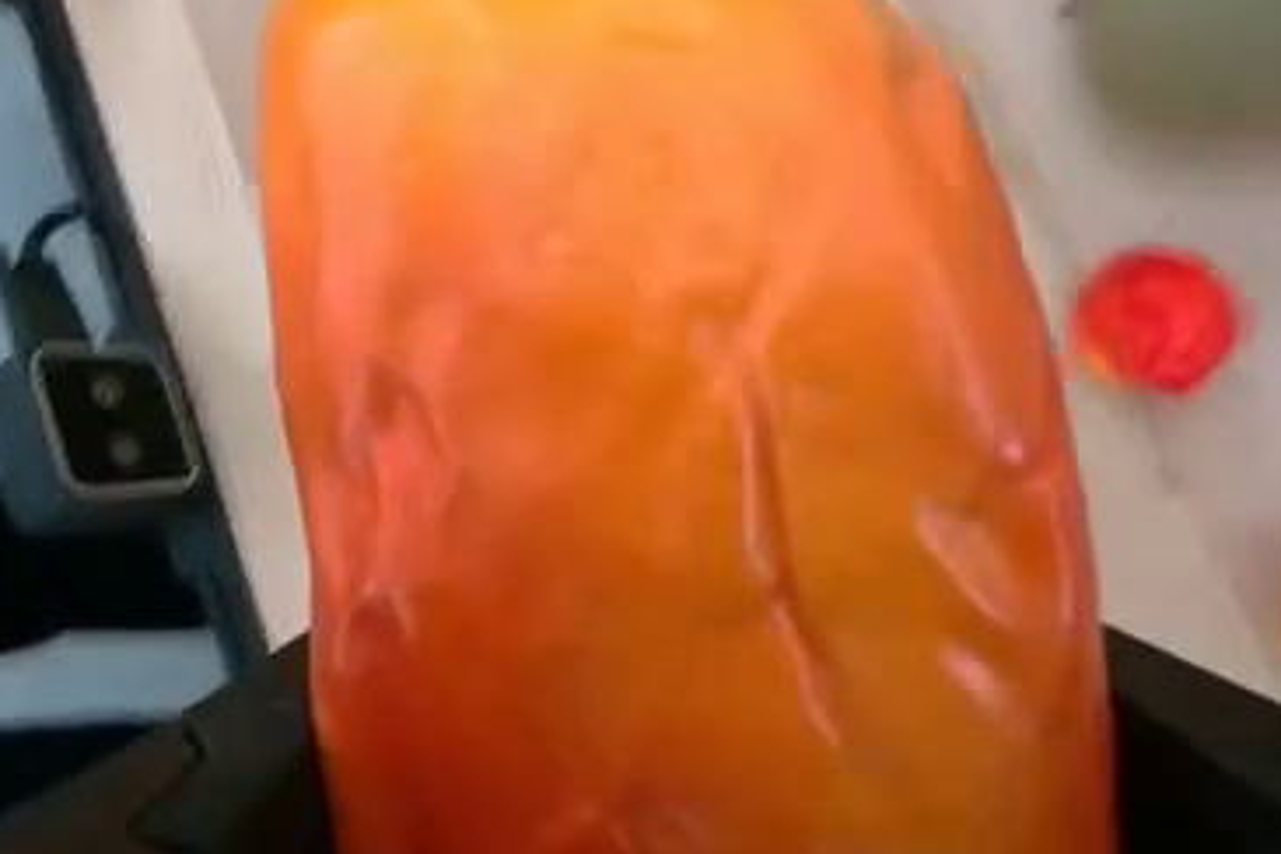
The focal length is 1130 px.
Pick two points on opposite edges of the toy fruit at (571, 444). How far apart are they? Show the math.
Actual size ~ 4.7 cm
Endpoints: (299, 474), (1058, 393)
Size in pixels = sqrt((1058 - 299)**2 + (474 - 393)**2) = 763 px
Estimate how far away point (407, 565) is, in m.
0.07
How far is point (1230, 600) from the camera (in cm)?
22.1
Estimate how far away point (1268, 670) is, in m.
0.22
